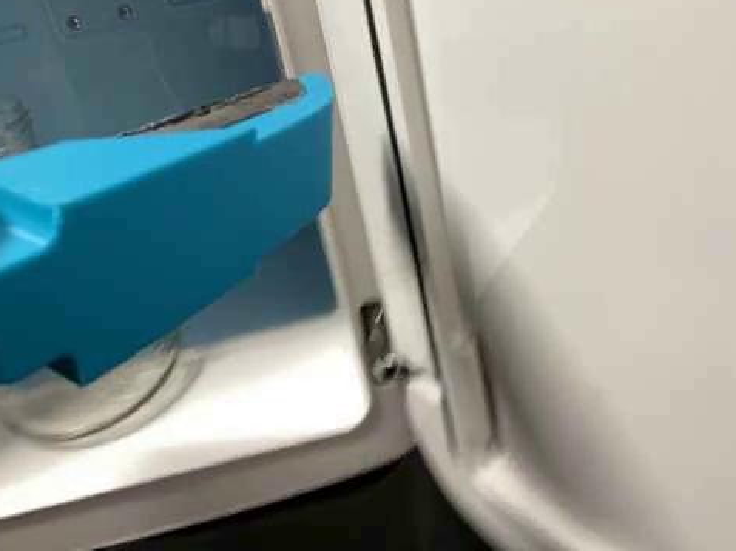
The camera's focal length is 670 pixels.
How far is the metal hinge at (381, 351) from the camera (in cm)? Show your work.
Real size ~ 2.8 cm
Endpoints: (360, 308), (397, 383)
Size in pixels = sqrt((397 - 360)**2 + (383 - 308)**2) = 84 px
Distance from the camera = focal length * real size / size in pixels = 670 * 2.8 / 84 = 22.3 cm
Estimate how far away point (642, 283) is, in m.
0.132
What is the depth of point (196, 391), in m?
0.302
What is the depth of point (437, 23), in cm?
15.8
